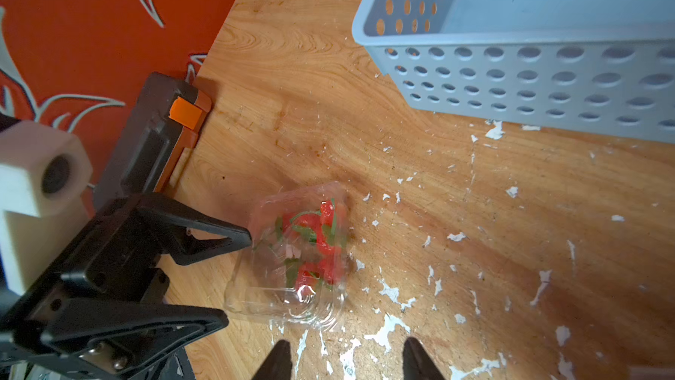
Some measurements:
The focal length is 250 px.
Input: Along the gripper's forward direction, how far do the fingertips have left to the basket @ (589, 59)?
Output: 67 mm
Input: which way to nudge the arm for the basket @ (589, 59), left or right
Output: right
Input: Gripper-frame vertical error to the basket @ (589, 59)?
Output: 93 mm up
